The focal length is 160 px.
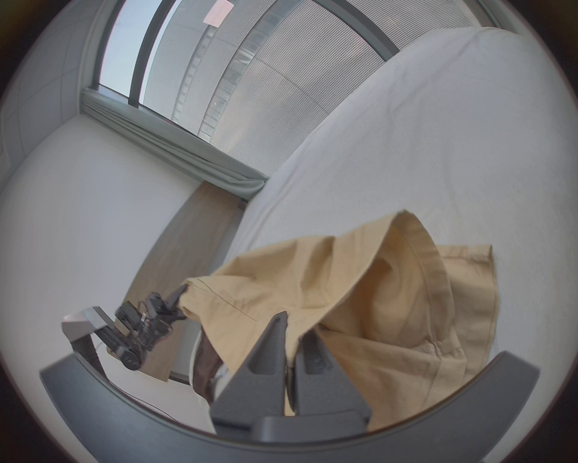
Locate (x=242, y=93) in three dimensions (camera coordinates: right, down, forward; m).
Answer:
(-0.318, -0.978, 0.852)

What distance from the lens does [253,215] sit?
3.148 ft

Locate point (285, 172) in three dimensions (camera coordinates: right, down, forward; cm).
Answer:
(-1.4, -34.0, 86.5)

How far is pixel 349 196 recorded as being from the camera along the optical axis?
0.924ft

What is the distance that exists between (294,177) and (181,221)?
2.934ft

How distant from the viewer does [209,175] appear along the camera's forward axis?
1189 mm

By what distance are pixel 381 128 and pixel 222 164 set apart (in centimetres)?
118.8

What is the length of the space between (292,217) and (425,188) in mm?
342

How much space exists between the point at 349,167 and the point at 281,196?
38.1cm

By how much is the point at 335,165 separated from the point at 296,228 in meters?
0.20

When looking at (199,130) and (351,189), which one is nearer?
(351,189)

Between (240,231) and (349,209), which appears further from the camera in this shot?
(240,231)

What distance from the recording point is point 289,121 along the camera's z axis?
974 millimetres

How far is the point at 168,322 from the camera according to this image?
28.1 centimetres

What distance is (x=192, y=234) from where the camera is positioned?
102.5 cm

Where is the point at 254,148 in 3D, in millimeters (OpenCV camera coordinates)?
(-268, -674, 1150)

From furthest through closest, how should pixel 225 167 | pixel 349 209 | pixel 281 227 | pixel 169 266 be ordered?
pixel 225 167 → pixel 169 266 → pixel 281 227 → pixel 349 209

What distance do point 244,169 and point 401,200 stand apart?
1.25 m

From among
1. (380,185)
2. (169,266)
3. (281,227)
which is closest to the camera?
(380,185)

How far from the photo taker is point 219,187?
124.6 centimetres

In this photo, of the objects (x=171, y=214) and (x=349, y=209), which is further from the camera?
(x=171, y=214)

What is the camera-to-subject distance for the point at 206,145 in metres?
1.04

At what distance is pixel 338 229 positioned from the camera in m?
0.26
